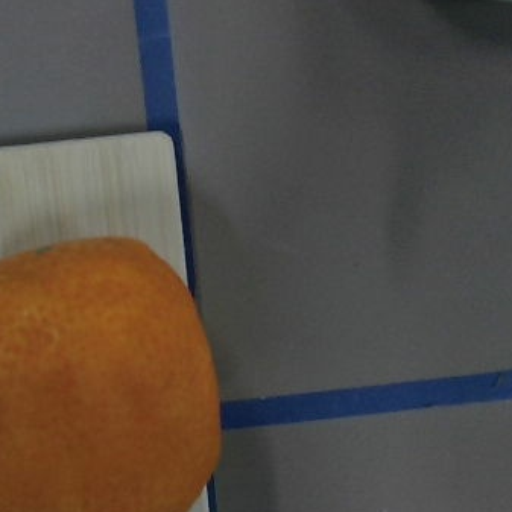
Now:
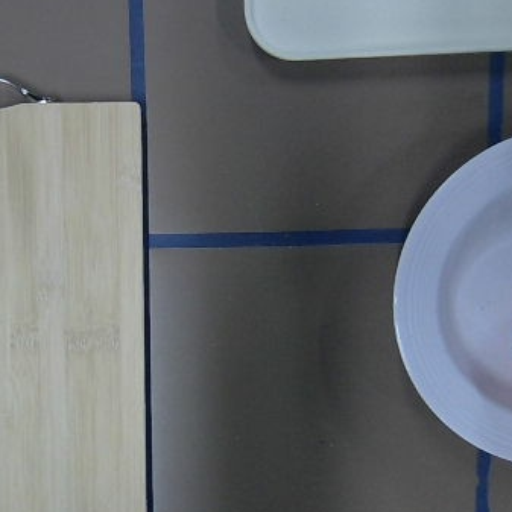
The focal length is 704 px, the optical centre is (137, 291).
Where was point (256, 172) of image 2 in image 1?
[434, 260]
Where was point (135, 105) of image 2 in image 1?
[163, 139]
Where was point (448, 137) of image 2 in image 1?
out of view
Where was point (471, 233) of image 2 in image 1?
out of view
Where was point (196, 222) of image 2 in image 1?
[310, 376]
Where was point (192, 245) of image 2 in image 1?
[303, 423]
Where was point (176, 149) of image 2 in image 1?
[258, 226]
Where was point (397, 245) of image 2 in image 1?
out of view
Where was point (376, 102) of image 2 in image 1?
out of view
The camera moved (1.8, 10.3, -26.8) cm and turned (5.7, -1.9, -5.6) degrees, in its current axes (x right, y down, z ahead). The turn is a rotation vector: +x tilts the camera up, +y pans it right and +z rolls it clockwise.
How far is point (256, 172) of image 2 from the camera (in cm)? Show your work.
In image 1: (434, 260)
Lens distortion: small
With the camera's turn undone = (434, 260) rotated by (-5.7, 1.9, 5.6) degrees = (461, 361)
Shift in x = 461 − 256 = 205 px
Pixels from centre = 461 − 137 = 324 px
Depth = (focal length × move right − pixels from centre × move ahead) ÷ shift = (704 × 1.8 − 324 × (-26.8)) ÷ 205 = (1267.2 − (-8683.2)) ÷ 205 = 9950.4 ÷ 205 = 48.5 cm
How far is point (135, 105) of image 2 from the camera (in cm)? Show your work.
In image 1: (163, 139)
Lens distortion: small
With the camera's turn undone = (163, 139) rotated by (-5.7, 1.9, 5.6) degrees = (197, 215)
Shift in y = 215 − 105 = 110 px
Pixels from centre = 215 − 291 = -76 px
Depth = (focal length × move down − pixels from centre × move ahead) ÷ shift = (704 × 10.3 − (-76) × (-26.8)) ÷ 110 = (7251.2 − 2036.8) ÷ 110 = 5214.4 ÷ 110 = 47.4 cm
